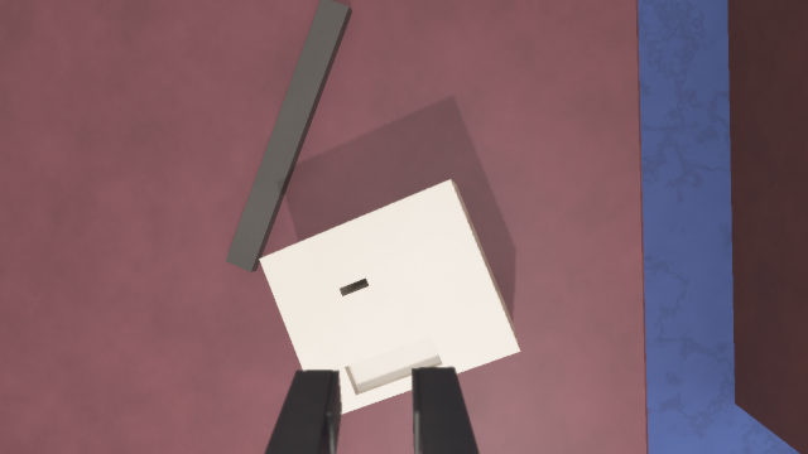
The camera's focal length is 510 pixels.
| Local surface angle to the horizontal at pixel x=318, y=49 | 0 deg |
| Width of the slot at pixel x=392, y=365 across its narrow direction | 1.9 cm |
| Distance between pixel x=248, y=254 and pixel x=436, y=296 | 16.5 cm |
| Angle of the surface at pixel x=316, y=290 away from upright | 90 deg |
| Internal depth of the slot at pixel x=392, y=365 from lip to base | 0.7 cm |
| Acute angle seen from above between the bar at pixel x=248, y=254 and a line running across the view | 68 deg |
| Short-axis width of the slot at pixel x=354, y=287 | 0.5 cm |
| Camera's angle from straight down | 9 deg |
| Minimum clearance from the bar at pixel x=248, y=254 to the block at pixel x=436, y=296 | 2.7 cm |
